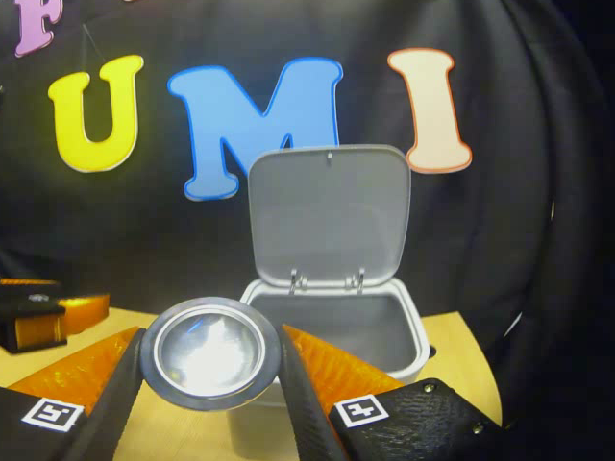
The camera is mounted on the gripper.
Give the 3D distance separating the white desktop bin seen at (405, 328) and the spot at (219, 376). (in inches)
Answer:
10.7 inches.
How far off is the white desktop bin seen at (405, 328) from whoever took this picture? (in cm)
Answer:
32.9 centimetres.
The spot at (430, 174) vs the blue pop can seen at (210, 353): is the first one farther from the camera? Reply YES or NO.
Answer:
YES.
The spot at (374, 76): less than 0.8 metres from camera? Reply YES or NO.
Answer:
YES.
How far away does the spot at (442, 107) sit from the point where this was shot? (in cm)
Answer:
55.8 centimetres.
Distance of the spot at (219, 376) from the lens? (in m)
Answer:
0.109 metres.
